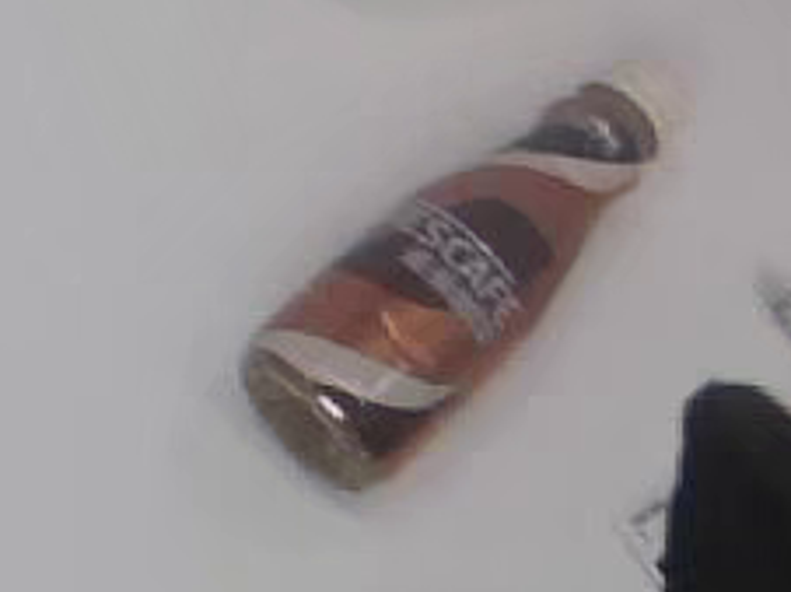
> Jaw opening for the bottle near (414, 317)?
4.9 cm
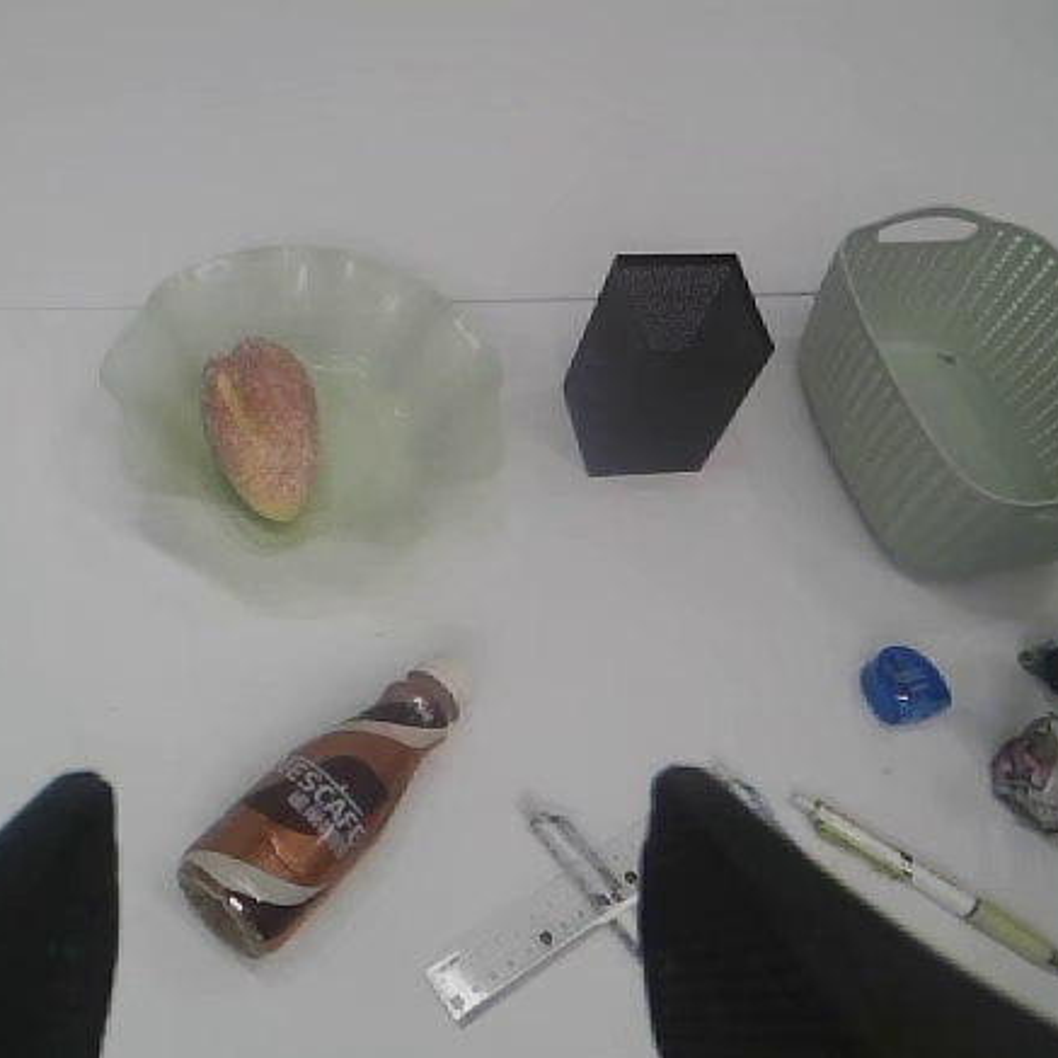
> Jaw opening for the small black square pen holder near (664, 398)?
11.2 cm
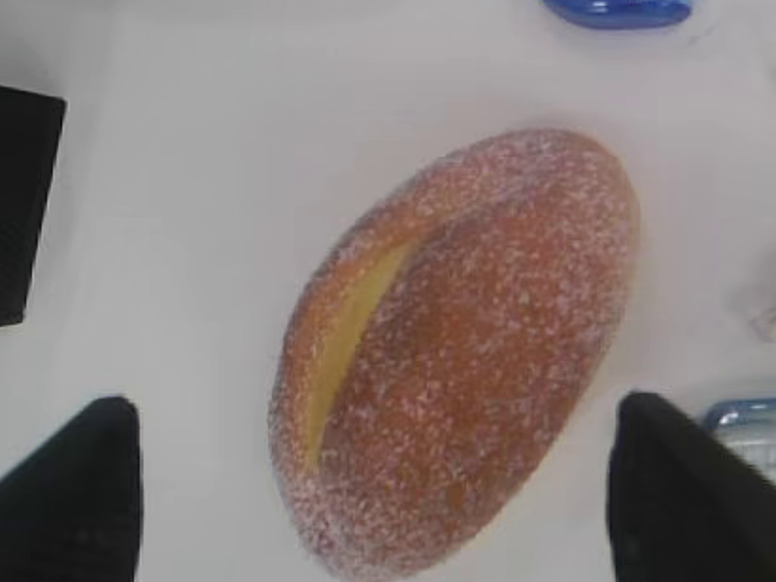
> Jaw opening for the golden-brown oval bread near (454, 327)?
5.9 cm
